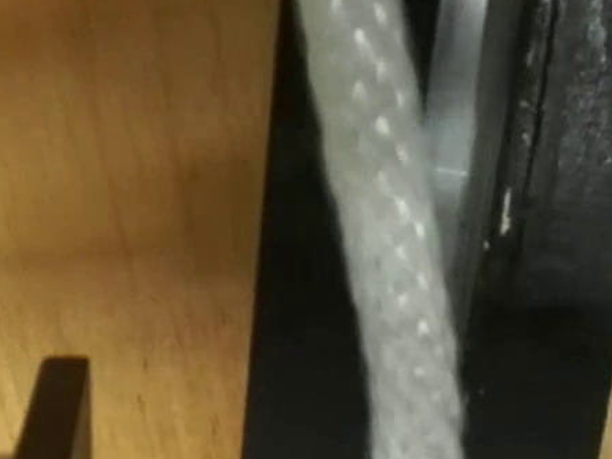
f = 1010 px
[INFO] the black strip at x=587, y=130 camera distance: 18.1 cm.
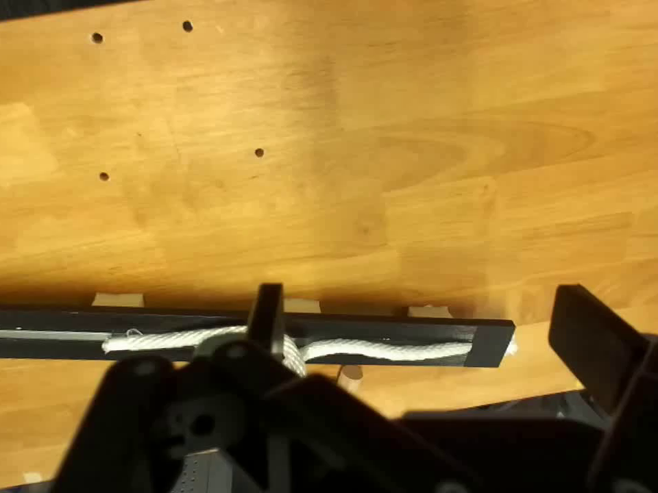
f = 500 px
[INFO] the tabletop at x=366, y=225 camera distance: 57.6 cm.
